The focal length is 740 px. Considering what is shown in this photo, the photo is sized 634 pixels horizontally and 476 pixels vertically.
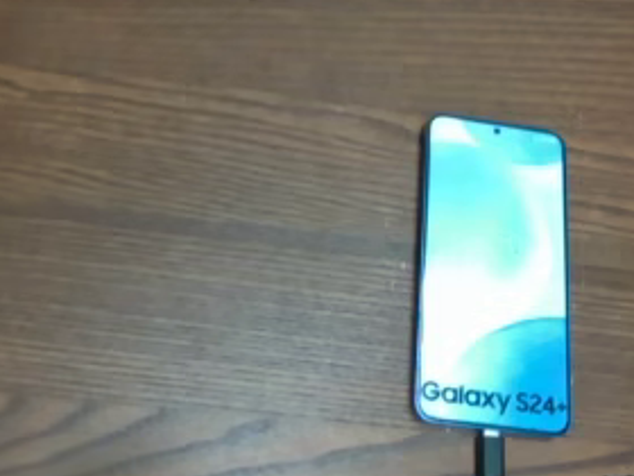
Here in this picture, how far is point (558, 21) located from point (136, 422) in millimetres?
322

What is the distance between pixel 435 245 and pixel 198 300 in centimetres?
11.9

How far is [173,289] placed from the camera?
0.339m

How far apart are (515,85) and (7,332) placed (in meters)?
0.293

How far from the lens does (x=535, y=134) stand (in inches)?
15.54

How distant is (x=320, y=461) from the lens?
0.327 m

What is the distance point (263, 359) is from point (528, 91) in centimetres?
21.1

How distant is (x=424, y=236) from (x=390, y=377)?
71mm

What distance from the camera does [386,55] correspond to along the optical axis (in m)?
0.406

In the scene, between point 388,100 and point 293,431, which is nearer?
point 293,431

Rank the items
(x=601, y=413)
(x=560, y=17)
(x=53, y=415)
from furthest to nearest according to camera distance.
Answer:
1. (x=560, y=17)
2. (x=601, y=413)
3. (x=53, y=415)

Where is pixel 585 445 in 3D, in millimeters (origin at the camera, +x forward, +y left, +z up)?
(355, -126, -98)

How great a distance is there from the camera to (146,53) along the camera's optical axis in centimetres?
37.7

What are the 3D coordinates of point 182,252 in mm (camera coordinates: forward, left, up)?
(346, 64, -7)

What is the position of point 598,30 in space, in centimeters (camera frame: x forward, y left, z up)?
(44.1, -16.1, 11.9)

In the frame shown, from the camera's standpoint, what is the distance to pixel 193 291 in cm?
34.0

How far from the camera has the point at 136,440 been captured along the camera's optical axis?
1.027 feet

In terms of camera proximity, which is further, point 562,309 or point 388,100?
point 388,100

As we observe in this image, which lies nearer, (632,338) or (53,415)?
(53,415)

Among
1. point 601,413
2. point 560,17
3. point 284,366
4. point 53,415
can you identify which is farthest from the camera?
point 560,17

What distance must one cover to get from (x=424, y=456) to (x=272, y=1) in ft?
0.815

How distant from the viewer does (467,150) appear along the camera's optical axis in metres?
0.386

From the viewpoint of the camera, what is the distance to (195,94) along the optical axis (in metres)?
0.375
